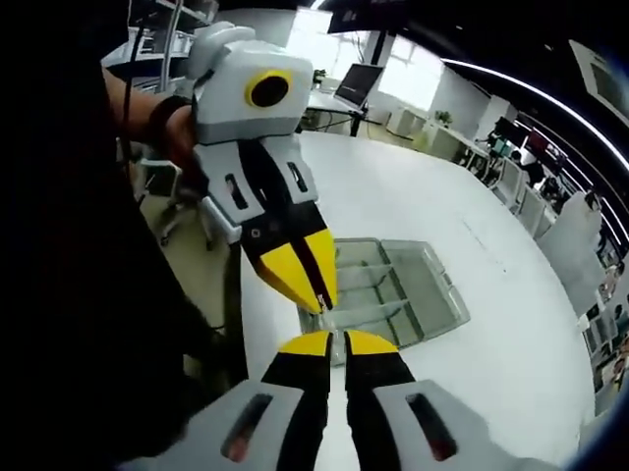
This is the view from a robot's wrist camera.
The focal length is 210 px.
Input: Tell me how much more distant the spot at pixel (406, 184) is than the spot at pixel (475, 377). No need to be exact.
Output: 38 centimeters
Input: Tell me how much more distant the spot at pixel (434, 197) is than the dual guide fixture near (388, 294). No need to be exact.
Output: 31 centimeters
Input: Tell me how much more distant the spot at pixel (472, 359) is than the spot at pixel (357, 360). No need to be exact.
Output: 15 centimeters
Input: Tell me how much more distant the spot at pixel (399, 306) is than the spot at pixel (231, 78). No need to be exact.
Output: 17 centimeters
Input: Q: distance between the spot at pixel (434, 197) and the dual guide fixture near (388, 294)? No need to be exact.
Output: 45 centimeters
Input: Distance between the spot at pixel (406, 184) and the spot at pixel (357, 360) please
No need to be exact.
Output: 60 centimeters
